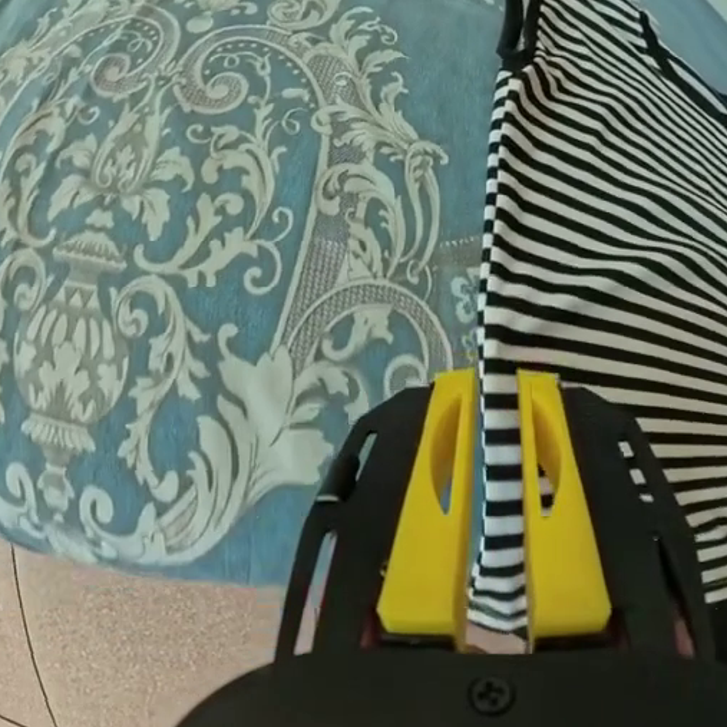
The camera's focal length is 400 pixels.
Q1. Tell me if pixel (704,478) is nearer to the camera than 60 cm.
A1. Yes

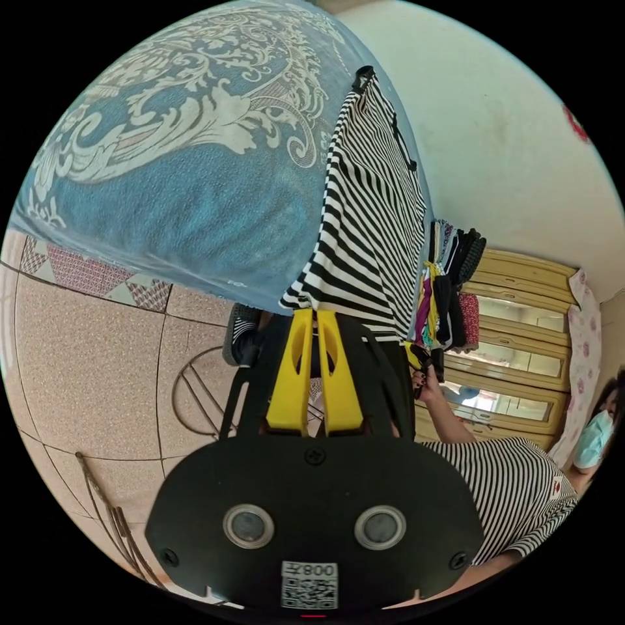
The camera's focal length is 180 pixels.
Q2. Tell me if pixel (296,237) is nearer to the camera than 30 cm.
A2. Yes

